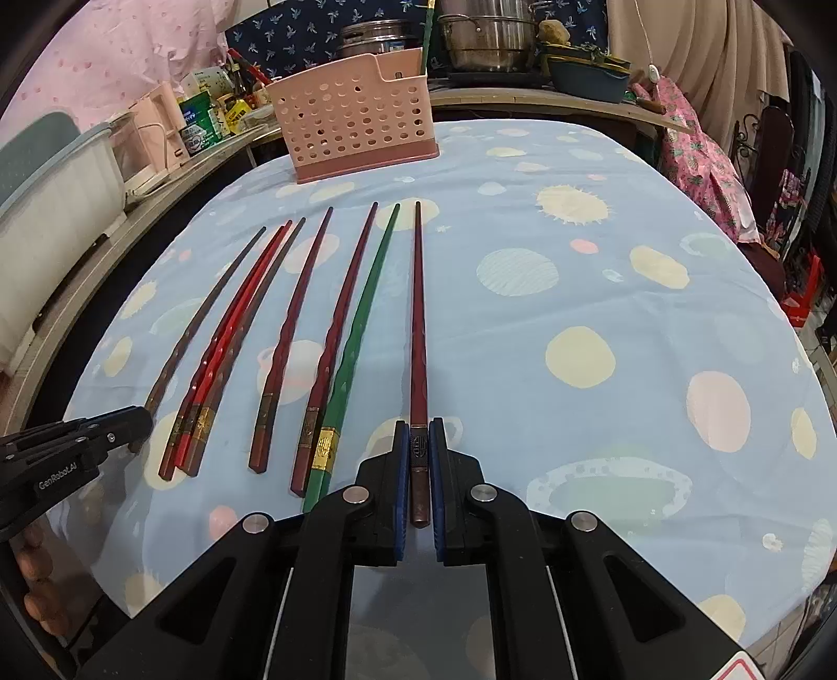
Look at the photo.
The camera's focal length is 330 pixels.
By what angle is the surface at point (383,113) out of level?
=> around 89°
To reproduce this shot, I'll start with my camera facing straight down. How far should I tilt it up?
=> around 41°
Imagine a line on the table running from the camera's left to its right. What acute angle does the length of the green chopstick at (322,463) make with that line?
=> around 79°
